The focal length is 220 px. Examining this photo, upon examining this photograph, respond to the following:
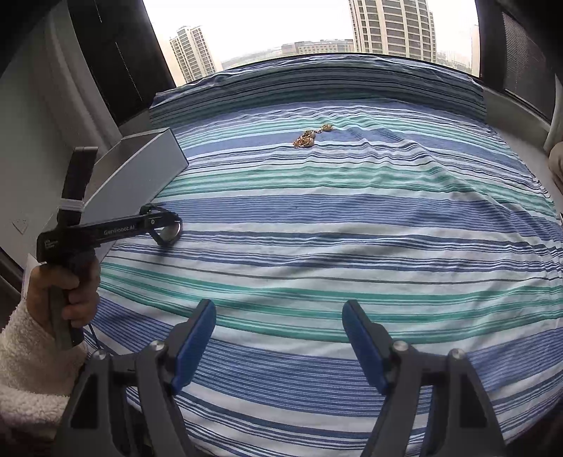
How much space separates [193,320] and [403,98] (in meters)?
0.703

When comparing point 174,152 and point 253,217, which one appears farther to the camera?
point 174,152

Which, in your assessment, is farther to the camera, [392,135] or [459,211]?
[392,135]

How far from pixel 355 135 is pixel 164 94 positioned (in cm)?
77.6

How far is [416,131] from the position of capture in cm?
34.4

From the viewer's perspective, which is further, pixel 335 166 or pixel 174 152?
pixel 174 152

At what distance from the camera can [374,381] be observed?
0.065m

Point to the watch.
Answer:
(172, 230)

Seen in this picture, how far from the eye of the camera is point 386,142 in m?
0.332

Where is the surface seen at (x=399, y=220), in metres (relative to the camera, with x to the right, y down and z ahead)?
(0.145, -0.026, 0.229)

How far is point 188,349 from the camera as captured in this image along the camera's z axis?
77 mm

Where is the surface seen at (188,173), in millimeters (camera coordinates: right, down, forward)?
(-186, -144, 403)

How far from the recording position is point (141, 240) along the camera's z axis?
0.312 meters

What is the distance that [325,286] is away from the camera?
8.11 inches

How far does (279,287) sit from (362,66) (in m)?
0.624

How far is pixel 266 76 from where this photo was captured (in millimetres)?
508

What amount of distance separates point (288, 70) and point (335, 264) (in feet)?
1.942

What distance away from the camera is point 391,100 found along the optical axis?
1.465 ft
